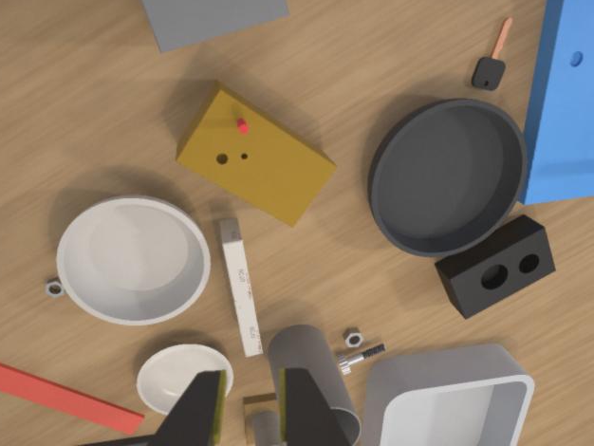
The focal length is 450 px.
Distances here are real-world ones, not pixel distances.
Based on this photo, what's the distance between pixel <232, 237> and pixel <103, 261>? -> 10.2 centimeters
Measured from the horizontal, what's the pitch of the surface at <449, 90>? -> 0°
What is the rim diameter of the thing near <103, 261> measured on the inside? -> 9.5 centimeters
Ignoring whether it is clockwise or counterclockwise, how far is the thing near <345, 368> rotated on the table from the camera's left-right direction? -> 18°
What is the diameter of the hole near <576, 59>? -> 1.1 centimeters
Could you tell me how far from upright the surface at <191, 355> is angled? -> 89°
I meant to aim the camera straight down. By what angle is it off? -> 28°
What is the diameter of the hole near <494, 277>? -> 2.6 centimeters
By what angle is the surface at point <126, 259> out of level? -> 0°
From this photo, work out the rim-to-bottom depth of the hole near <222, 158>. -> 0.7 centimeters
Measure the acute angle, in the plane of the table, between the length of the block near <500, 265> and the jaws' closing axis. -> 26°
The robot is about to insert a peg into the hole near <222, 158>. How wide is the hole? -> 0.7 centimeters
